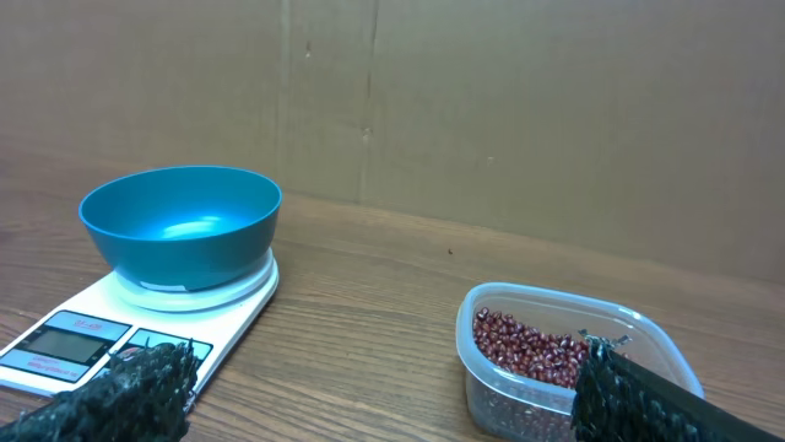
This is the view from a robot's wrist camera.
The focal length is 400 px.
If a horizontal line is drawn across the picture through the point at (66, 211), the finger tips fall below it.
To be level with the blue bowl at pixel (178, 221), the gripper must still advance 31.4 cm.
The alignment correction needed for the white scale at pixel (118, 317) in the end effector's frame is 22.6 cm to the left and 13.9 cm down.
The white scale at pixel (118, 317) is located 32.7 cm from the end effector's fingertips.
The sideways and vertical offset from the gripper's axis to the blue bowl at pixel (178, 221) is 22.9 cm to the left and 10.8 cm down.
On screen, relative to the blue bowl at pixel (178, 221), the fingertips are lower.
